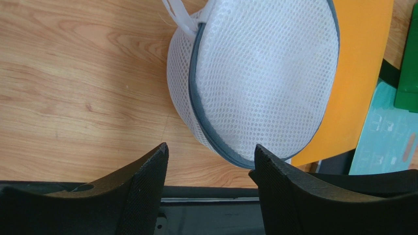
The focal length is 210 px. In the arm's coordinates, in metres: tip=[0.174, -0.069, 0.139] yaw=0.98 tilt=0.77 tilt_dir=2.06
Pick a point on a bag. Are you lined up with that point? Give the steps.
Bag: at (264, 73)
Where the gripper would land, going straight down: (168, 114)
Gap right in the picture ≈ 0.058 m
Gap up in the picture ≈ 0.050 m
Picture right, in the arm's axes = (cos(yaw), sin(yaw)) = (cos(0.98), sin(0.98)) = (0.557, 0.830)
Picture up, in the arm's axes = (-sin(yaw), cos(yaw)) = (-0.830, 0.557)
Move = gap right * picture right + gap up * picture up = 0.058 * (0.557, 0.830) + 0.050 * (-0.830, 0.557) = (-0.009, 0.076) m
New position = tip + move = (0.174, -0.069) + (-0.009, 0.076) = (0.165, 0.007) m
Distance to move = sqrt((-0.009)^2 + 0.076^2) = 0.077 m
Lined up (within 0.02 m)? 0.077 >= 0.02, so no
